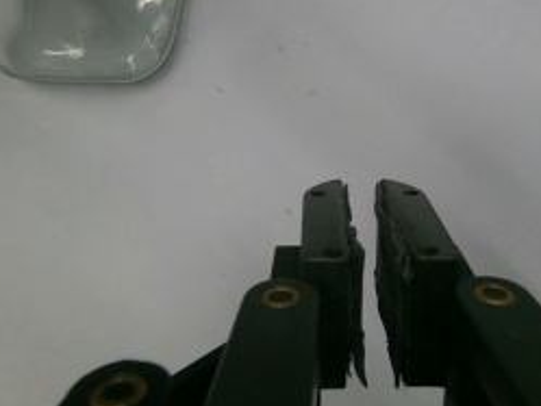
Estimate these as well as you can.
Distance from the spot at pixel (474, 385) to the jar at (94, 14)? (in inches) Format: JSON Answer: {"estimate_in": 7.4}
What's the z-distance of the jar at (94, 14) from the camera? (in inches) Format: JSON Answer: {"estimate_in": 7.5}
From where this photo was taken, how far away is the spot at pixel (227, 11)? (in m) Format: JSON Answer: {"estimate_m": 0.183}
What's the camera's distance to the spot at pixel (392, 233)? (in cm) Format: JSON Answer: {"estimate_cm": 7.9}
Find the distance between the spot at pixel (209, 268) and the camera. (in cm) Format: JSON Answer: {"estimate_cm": 16.0}
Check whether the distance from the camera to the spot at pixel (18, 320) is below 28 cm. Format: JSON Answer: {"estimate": true}
